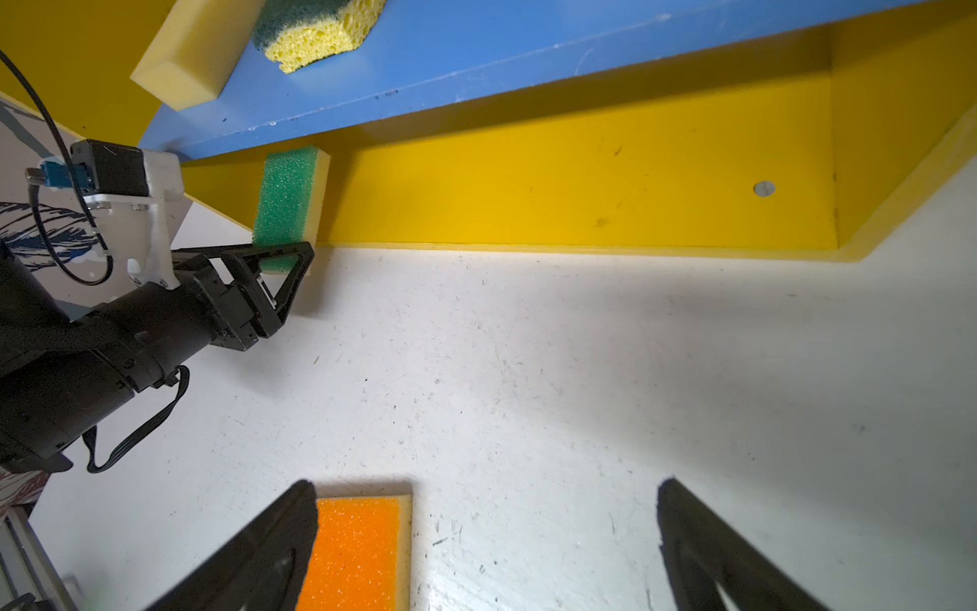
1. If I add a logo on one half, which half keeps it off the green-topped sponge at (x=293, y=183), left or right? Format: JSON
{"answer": "right"}
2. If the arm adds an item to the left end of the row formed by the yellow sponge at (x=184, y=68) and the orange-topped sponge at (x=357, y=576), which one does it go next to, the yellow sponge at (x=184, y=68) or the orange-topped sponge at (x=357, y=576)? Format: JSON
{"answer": "the yellow sponge"}
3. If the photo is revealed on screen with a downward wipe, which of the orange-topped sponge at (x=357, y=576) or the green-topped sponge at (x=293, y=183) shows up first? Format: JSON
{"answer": "the green-topped sponge"}
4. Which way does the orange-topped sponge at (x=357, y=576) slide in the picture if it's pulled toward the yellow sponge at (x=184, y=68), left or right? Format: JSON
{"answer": "left"}
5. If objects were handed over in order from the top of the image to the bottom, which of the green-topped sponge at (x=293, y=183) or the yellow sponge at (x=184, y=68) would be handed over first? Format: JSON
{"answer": "the yellow sponge"}
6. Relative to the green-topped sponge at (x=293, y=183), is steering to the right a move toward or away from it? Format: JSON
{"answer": "away from"}
